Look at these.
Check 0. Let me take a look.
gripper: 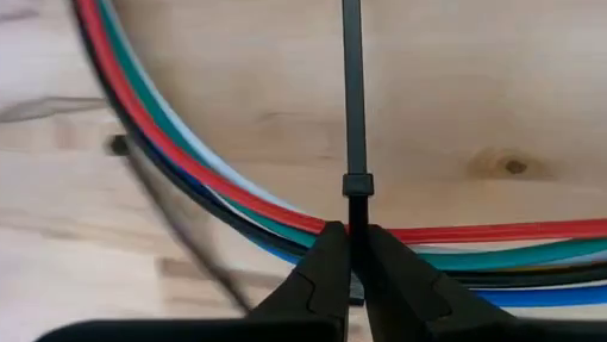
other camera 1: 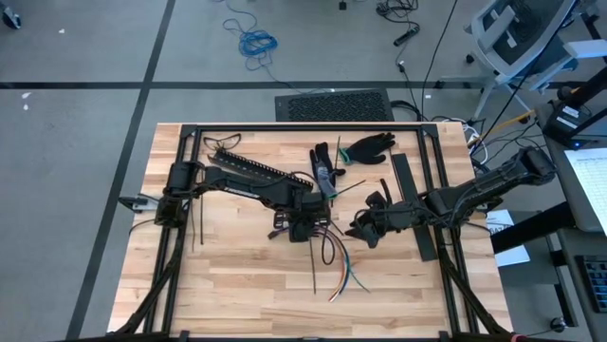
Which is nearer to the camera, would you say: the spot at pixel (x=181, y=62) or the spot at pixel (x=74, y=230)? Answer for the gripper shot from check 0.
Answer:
The spot at pixel (x=181, y=62).
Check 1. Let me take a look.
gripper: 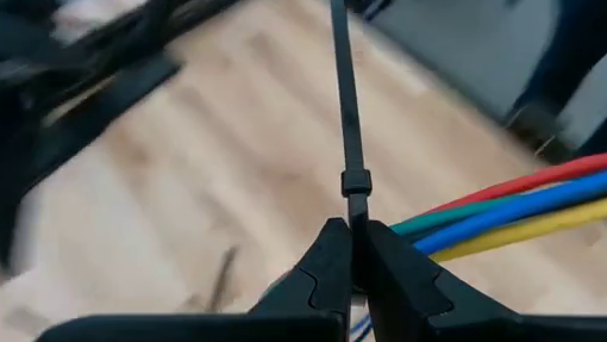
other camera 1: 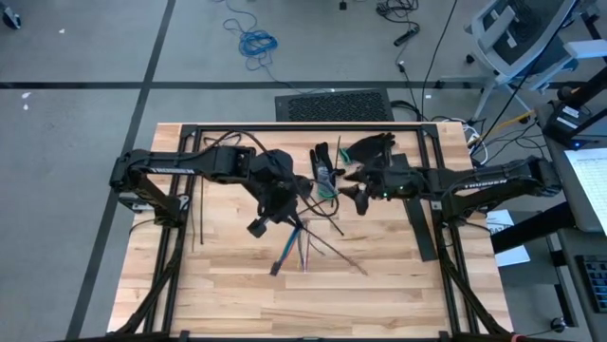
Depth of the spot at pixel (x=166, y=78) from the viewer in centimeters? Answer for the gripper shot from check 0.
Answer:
15 centimetres.
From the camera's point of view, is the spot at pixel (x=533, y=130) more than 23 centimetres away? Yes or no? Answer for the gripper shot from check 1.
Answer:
Yes.
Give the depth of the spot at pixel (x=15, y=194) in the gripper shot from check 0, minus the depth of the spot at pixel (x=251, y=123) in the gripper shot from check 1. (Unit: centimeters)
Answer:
-27 centimetres.
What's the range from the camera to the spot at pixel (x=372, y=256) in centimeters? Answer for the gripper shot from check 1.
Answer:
9 centimetres.
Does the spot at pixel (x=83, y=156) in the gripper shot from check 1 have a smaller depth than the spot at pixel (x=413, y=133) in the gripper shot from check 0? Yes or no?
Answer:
No.
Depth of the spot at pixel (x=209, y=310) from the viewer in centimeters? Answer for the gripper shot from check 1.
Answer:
37 centimetres.
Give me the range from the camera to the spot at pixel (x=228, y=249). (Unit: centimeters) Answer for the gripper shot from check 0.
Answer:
16 centimetres.
